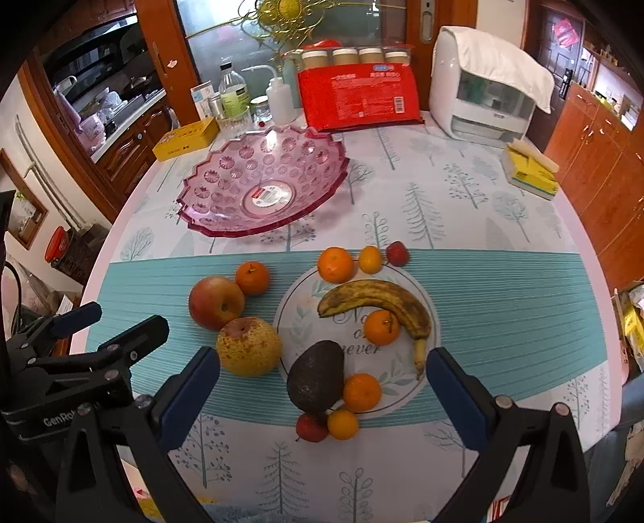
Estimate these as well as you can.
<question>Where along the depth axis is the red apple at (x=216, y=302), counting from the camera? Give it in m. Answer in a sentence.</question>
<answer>Relative to the camera, the red apple at (x=216, y=302) sits at a depth of 0.259 m.</answer>
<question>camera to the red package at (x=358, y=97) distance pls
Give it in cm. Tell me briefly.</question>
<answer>The depth of the red package at (x=358, y=97) is 42.7 cm.</answer>
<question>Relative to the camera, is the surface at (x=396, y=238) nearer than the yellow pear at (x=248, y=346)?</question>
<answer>nope</answer>
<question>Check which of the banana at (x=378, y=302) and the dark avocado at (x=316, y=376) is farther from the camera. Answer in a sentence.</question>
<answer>For the banana at (x=378, y=302) versus the dark avocado at (x=316, y=376), the deeper object is the banana.</answer>
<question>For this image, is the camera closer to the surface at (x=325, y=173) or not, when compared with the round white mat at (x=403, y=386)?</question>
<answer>nope</answer>
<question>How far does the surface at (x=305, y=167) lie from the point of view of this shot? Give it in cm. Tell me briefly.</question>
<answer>The surface at (x=305, y=167) sits 40.7 cm from the camera.</answer>
